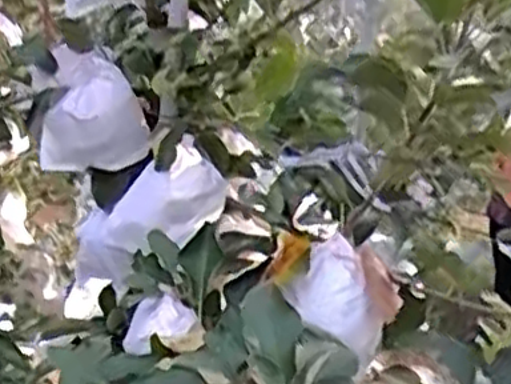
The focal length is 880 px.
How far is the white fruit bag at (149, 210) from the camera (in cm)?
101.3
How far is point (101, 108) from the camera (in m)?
0.994
